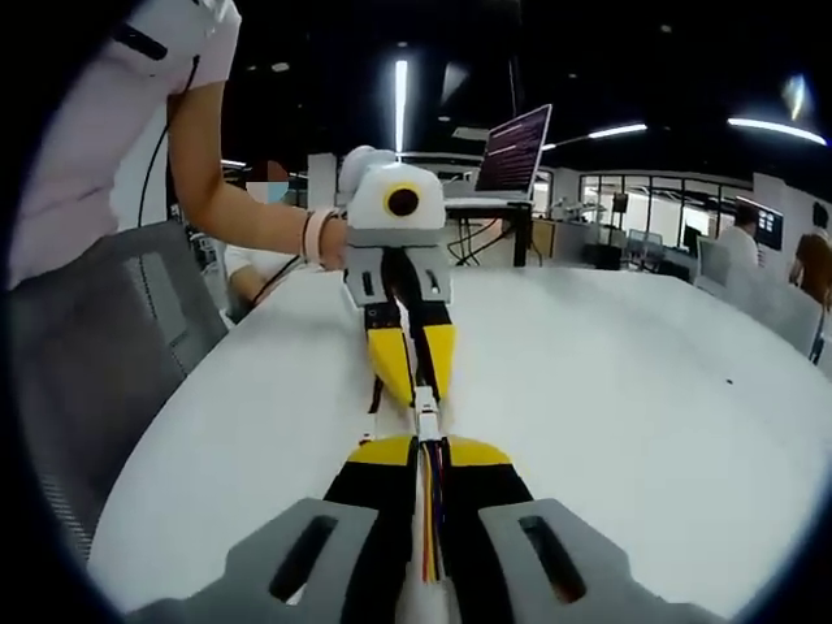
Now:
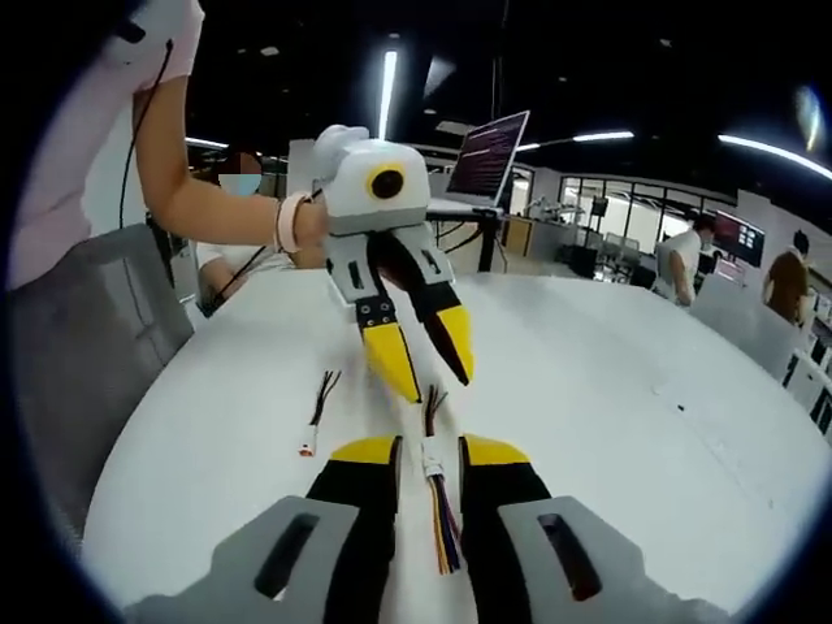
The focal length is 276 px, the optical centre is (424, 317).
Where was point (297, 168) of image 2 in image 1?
[316, 180]
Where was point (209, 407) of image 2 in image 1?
[250, 401]
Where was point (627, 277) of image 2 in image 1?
[652, 272]
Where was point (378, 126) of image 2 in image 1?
[395, 135]
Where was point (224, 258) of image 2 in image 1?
[254, 266]
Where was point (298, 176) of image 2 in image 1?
[318, 188]
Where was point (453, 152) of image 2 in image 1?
[471, 158]
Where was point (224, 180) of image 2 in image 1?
[251, 187]
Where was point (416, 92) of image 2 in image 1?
[431, 100]
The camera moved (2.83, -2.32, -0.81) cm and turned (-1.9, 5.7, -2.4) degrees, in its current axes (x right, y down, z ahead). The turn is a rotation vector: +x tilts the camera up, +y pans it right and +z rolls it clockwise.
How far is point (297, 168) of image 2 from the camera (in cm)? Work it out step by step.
In image 1: (316, 180)
Lens distortion: too large to triangulate
Depth ~ 486.3 cm
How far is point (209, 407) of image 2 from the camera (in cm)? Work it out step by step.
In image 1: (250, 401)
Lens distortion: too large to triangulate
Depth ~ 17.7 cm
